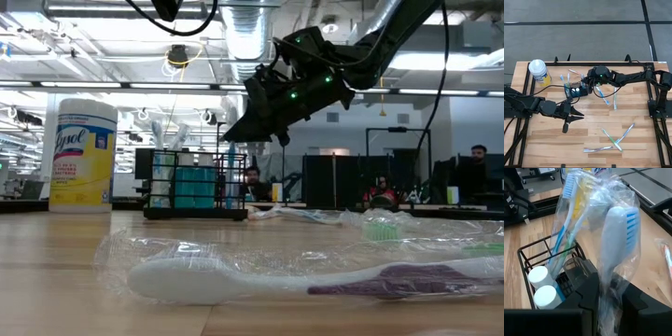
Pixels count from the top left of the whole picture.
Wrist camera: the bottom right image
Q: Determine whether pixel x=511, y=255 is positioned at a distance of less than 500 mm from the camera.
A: yes
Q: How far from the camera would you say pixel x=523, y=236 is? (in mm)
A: 395 mm
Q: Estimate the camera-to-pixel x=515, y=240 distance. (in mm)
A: 388 mm
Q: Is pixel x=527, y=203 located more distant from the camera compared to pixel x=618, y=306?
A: yes
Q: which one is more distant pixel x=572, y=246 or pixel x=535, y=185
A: pixel x=535, y=185
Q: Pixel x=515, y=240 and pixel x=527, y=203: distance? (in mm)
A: 131 mm
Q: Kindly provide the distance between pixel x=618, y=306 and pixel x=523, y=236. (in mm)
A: 371 mm
